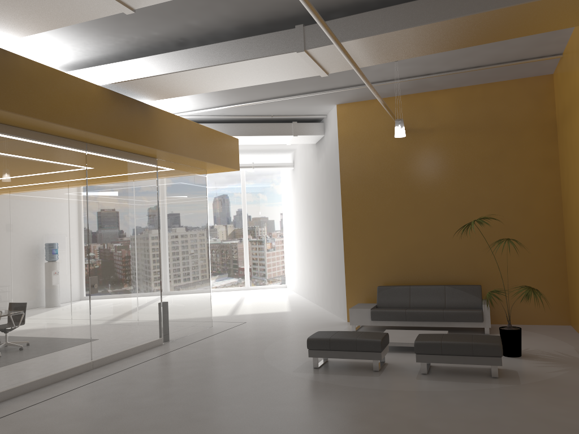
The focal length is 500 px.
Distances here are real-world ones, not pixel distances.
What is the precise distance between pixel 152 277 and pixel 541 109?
7.55m

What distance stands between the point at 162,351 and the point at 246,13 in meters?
5.38

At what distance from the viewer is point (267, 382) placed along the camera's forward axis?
6.14m

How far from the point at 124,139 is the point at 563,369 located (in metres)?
6.62

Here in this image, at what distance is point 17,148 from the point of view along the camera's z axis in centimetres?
625

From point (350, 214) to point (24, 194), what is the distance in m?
6.08

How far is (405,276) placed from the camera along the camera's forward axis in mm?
9859

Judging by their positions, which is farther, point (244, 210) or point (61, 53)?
point (244, 210)

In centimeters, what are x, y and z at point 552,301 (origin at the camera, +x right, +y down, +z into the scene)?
(468, 151, 894)

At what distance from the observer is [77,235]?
708 cm

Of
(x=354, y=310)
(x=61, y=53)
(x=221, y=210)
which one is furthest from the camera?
(x=221, y=210)

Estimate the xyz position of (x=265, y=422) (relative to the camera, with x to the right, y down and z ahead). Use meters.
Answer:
(-0.23, 1.96, 4.78)

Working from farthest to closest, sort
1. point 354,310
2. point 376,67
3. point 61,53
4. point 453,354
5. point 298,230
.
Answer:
point 298,230 > point 354,310 > point 376,67 > point 61,53 > point 453,354

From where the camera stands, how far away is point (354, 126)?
1030 centimetres

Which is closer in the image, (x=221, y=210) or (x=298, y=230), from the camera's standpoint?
(x=298, y=230)

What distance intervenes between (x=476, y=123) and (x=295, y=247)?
25.9 feet

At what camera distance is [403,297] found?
9423 millimetres

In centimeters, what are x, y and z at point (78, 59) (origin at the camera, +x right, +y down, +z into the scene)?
(-308, -230, 731)

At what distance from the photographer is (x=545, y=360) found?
6.58 metres

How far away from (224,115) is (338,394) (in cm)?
710

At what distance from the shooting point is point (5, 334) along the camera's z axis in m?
5.94

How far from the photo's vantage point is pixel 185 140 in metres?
8.95
